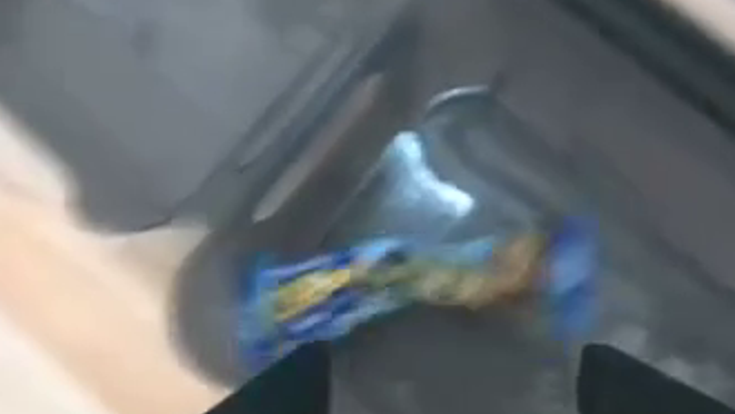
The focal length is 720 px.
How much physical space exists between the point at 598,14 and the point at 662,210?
7.7 centimetres

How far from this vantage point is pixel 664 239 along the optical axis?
0.862 ft

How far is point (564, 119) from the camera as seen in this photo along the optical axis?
27.3cm

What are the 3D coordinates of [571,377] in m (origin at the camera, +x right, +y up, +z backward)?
(0.075, -0.063, -0.261)

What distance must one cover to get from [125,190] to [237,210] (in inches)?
1.82

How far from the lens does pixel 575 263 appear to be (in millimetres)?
265

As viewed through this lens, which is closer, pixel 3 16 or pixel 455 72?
pixel 455 72

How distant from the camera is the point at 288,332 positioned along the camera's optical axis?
252 millimetres

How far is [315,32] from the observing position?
0.29m

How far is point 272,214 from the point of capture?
0.28 metres

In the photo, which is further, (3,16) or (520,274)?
(3,16)

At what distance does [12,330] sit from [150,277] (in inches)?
2.37

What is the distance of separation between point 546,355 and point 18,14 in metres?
0.25

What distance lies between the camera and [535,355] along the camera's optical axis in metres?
0.26

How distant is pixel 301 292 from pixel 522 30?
0.426 ft

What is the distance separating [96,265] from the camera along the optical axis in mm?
288

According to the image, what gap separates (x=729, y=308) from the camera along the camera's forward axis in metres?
0.26

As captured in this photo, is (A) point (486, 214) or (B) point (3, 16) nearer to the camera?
(A) point (486, 214)

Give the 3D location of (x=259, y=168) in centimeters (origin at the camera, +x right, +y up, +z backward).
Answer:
(-4.2, 1.5, -28.6)

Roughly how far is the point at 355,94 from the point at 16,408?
0.18 m

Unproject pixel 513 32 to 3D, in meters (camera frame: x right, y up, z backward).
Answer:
(0.056, 0.066, -0.278)
